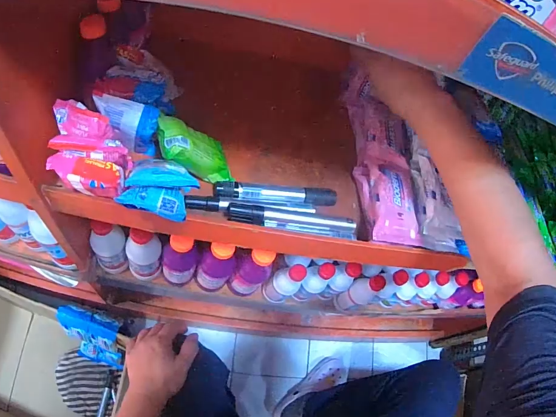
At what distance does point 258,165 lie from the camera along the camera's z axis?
0.438 m

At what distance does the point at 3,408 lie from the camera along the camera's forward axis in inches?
25.15

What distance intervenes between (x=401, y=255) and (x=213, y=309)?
0.617m

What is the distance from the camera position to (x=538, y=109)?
178mm

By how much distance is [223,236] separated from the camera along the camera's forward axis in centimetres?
47.6

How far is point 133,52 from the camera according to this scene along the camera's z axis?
0.335 m

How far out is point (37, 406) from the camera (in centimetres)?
67.0

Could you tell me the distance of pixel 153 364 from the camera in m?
0.430

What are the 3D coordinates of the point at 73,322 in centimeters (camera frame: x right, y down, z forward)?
(-35.1, 20.9, 56.0)

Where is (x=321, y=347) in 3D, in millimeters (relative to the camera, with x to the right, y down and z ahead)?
(125, 383, 972)

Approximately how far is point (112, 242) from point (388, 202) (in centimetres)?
37.2

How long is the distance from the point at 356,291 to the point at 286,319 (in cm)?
38.0

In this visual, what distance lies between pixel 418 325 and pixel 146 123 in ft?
3.249

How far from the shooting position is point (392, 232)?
1.250ft

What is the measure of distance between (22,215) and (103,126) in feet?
0.838

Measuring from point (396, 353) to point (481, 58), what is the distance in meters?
1.044

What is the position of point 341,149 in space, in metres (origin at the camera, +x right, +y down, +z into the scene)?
(0.081, -0.073, 0.459)

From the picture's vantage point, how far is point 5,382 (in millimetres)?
678
